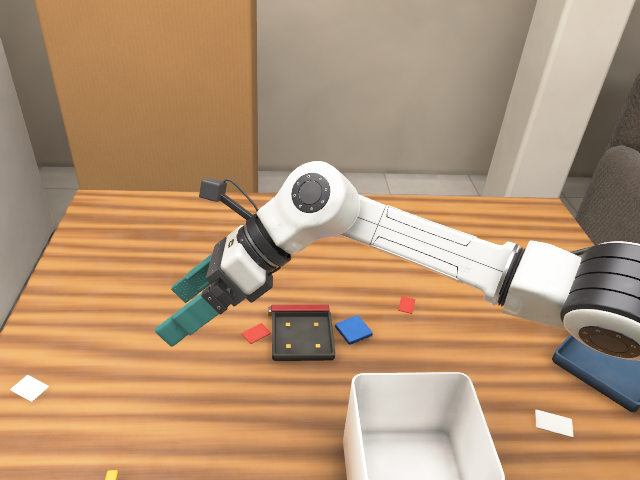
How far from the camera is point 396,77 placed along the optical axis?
2.545 meters

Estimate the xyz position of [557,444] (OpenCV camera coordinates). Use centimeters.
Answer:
(35.3, 30.4, 81.4)

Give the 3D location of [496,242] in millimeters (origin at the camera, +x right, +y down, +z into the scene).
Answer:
(390, 6, 1209)

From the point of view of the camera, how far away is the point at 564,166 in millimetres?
2193

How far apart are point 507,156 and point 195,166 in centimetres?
131.3

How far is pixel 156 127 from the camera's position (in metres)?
1.529

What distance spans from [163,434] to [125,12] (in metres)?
1.035

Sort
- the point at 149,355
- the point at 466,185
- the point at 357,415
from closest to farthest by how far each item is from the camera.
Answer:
the point at 357,415 < the point at 149,355 < the point at 466,185

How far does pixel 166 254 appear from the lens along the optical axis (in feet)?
3.632

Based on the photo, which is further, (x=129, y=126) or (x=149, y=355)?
(x=129, y=126)

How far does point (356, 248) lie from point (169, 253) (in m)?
0.386

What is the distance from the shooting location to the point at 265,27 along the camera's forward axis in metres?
2.370

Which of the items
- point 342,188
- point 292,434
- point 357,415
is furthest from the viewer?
point 292,434

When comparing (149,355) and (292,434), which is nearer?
(292,434)

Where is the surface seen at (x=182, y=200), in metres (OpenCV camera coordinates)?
(-0.318, -0.091, 1.265)

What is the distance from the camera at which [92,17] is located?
52.86 inches

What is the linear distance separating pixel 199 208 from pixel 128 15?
1.736ft

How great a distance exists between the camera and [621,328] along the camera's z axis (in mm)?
496

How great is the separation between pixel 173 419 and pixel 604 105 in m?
2.661

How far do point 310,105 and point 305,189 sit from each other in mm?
2083

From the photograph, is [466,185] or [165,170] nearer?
[165,170]

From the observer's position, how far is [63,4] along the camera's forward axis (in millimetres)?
1320

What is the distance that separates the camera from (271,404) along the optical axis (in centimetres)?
83.8
